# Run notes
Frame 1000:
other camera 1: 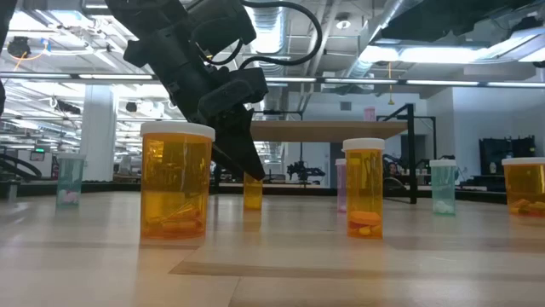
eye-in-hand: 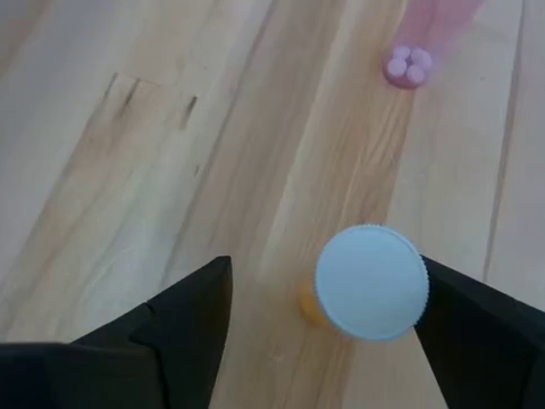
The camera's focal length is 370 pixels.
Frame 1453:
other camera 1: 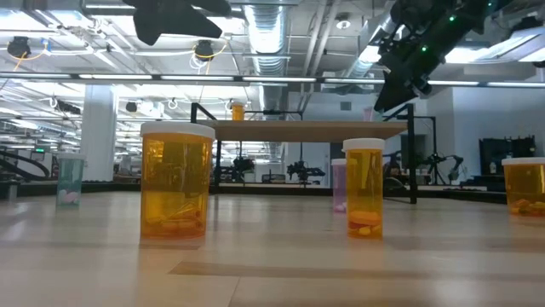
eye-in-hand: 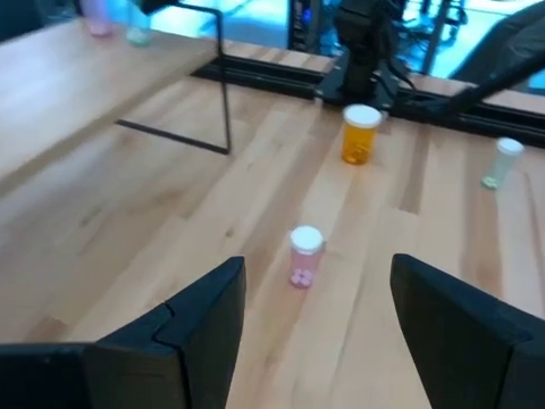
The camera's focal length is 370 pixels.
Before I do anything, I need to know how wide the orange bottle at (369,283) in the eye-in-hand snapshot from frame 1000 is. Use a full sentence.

The real width of the orange bottle at (369,283) in the eye-in-hand snapshot from frame 1000 is roughly 1.0 inches.

